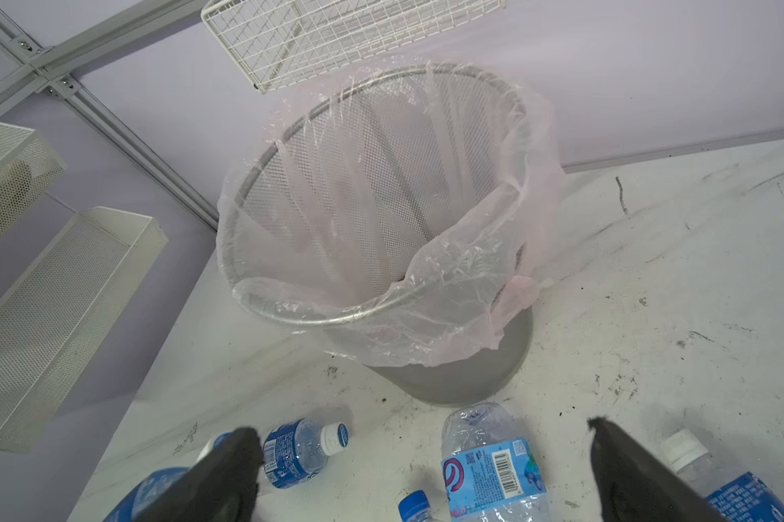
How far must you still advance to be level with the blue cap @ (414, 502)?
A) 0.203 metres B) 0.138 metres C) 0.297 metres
B)
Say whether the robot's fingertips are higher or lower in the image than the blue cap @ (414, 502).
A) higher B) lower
A)
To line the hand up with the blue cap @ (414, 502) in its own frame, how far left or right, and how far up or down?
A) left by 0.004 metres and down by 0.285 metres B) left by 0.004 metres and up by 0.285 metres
A)
